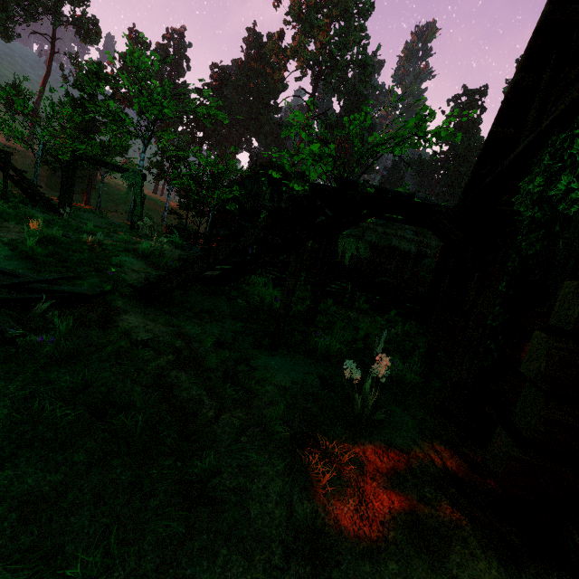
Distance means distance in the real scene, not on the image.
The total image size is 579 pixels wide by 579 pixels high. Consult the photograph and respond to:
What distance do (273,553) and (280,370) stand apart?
176 cm

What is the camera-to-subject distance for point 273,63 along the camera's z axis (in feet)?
183

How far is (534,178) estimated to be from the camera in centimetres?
379

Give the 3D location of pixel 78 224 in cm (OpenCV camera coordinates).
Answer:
(-998, -306, 1368)

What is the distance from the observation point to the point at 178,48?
5525cm

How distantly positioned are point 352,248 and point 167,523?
790 inches

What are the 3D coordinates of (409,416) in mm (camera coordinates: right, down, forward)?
(1242, 1317, 3000)

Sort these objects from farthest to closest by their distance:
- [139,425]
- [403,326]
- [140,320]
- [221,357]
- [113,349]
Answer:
1. [403,326]
2. [140,320]
3. [221,357]
4. [113,349]
5. [139,425]

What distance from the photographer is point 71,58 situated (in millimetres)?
40594

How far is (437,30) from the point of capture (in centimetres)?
7831

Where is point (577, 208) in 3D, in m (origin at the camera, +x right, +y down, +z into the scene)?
(2.60, -0.73, 2.61)

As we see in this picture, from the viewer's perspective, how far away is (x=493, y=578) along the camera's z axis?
159 centimetres

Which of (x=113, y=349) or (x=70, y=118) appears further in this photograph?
(x=70, y=118)

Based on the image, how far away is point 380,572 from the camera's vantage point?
1651 mm

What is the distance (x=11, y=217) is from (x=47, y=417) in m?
10.4

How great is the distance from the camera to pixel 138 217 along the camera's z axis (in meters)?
19.0

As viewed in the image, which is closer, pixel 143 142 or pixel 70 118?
pixel 70 118

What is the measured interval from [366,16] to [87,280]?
202ft

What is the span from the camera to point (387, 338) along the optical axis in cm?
553

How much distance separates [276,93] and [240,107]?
7.70 meters

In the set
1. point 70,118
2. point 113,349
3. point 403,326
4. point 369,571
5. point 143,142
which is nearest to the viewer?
point 369,571

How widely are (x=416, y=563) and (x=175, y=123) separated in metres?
58.6

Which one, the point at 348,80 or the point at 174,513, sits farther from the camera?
the point at 348,80
